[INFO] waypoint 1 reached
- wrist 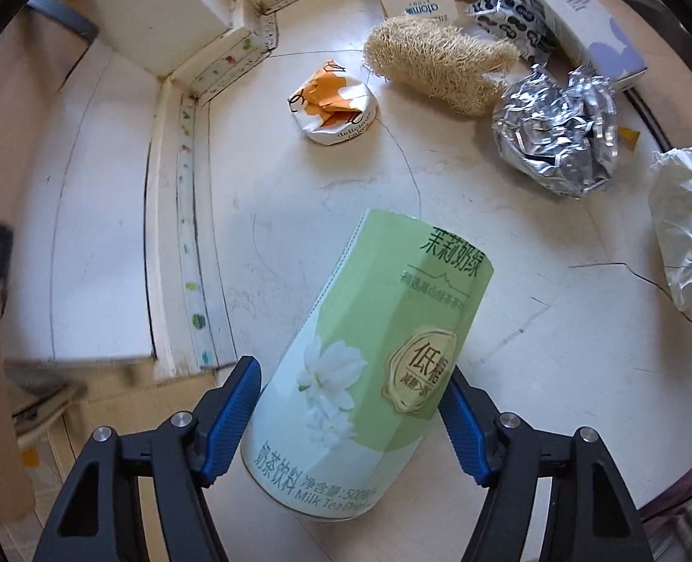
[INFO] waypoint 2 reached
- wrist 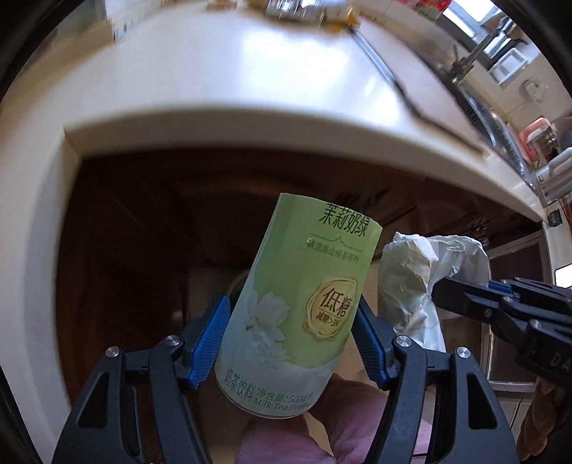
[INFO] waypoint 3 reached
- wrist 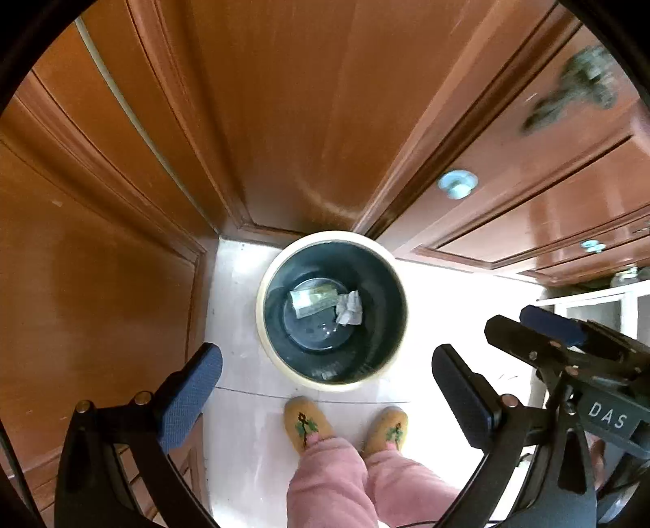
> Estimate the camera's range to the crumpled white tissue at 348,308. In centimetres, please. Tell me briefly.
The camera is 54.3 cm from the crumpled white tissue at 348,308.
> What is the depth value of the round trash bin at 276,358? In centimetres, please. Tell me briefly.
33.5 cm.
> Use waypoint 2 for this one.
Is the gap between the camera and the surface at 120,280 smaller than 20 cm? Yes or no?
No.
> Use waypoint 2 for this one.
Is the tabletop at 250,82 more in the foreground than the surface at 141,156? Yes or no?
Yes.
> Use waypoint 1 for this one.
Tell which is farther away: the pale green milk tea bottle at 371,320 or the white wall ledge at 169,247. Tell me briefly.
the white wall ledge
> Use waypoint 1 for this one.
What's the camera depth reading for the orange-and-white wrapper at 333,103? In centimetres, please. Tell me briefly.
The orange-and-white wrapper at 333,103 sits about 14.8 cm away.
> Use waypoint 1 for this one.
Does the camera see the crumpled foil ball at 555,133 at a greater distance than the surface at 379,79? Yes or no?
No.
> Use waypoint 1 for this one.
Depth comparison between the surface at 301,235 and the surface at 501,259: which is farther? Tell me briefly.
Farther: the surface at 301,235
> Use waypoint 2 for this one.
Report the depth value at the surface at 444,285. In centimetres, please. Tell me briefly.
It's roughly 10.3 cm from the lens.
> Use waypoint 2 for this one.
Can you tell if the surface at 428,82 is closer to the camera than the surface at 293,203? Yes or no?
No.
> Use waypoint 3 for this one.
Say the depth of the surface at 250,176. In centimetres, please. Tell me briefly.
28.4 cm or so.
